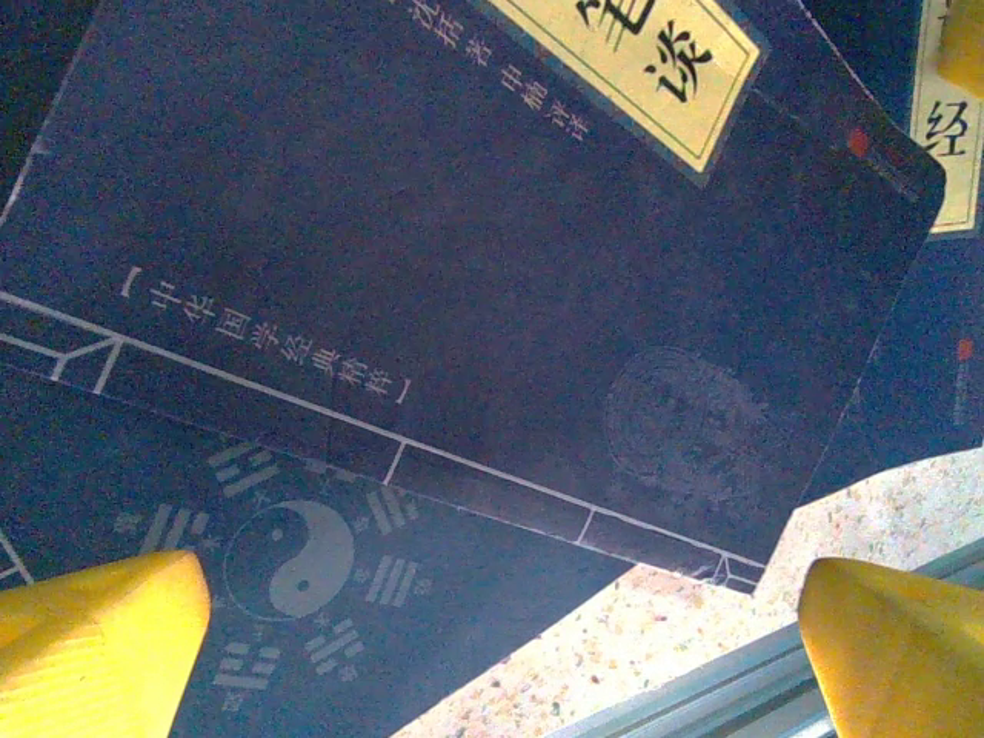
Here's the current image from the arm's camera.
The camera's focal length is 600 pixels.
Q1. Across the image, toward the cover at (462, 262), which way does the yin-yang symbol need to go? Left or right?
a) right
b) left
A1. a

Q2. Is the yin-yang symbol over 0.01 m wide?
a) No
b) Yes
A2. b

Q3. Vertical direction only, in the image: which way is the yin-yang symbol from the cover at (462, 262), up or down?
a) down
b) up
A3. a

